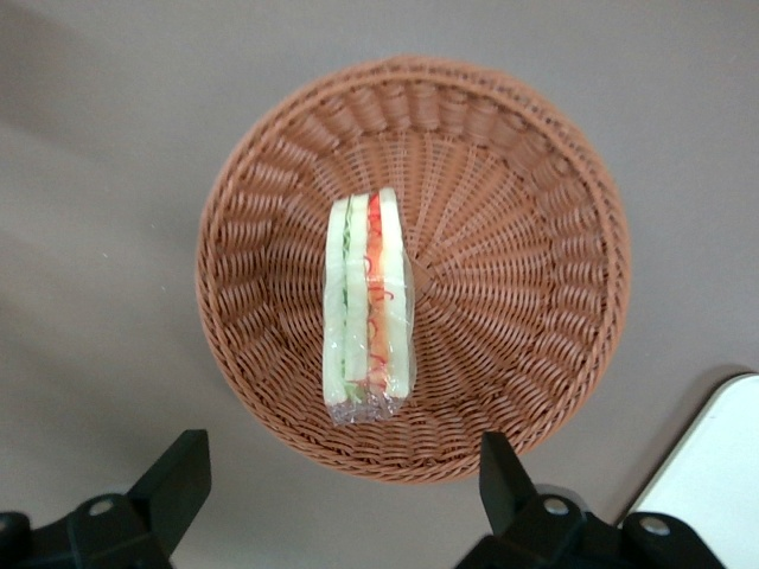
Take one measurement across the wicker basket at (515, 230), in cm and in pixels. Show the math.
True span: about 29.0 cm
Edge pixels: (215, 354), (612, 183)
Span in the image = sqrt((612 - 215)^2 + (354 - 183)^2) = 432 px
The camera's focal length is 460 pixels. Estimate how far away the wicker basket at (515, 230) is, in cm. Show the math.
Distance = focal length * true span / span in the image = 460 * 29.0 / 432 = 30.9 cm
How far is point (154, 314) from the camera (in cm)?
38.0
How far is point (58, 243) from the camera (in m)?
0.37
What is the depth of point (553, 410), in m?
0.32
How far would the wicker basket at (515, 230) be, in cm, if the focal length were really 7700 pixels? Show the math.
Distance = focal length * true span / span in the image = 7700 * 29.0 / 432 = 516.9 cm
